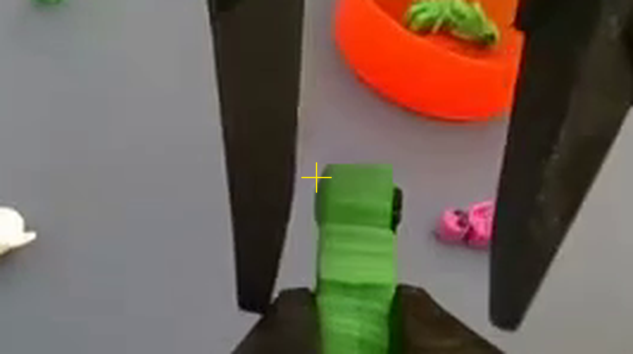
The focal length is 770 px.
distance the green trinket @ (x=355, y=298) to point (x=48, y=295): 7 in.
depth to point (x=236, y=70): 4 in.
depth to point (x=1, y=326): 10 in.
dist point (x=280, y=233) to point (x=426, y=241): 9 in.
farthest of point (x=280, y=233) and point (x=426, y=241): Point (x=426, y=241).
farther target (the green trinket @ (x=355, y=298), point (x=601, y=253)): Point (x=601, y=253).
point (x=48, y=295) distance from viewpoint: 10 in.
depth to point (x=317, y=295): 4 in.
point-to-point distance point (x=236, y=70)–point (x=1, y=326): 7 in.
